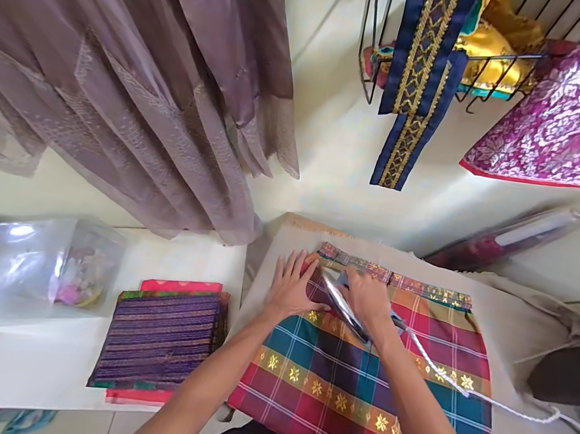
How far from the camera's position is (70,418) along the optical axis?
1231 millimetres

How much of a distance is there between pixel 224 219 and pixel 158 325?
1.090 feet

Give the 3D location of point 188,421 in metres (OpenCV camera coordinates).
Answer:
(-0.132, 0.268, 0.325)

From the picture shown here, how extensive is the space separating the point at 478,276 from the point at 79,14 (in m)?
0.941

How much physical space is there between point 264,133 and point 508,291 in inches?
28.26

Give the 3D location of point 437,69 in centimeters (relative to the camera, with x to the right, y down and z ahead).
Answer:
(13.7, -13.7, 23.1)

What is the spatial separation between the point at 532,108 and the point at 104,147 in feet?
2.122

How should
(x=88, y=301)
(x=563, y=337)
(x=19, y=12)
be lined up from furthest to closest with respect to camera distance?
1. (x=88, y=301)
2. (x=563, y=337)
3. (x=19, y=12)

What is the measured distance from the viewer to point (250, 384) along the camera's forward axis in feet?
1.716

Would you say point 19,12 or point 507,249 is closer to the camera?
point 19,12

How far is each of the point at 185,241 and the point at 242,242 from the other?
0.199 m

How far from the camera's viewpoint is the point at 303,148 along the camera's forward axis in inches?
20.54

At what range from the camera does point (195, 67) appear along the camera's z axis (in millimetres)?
329

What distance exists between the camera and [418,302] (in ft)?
1.988

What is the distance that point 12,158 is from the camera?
444mm

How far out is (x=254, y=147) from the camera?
16.82 inches

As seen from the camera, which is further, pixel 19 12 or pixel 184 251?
pixel 184 251

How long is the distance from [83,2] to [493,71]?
44.3 cm

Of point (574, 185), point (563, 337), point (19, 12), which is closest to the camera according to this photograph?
point (19, 12)

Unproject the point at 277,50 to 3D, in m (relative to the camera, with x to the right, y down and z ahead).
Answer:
(-0.016, -0.220, 0.328)

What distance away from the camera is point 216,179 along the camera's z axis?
0.551 meters

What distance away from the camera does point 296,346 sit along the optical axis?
56.0 cm
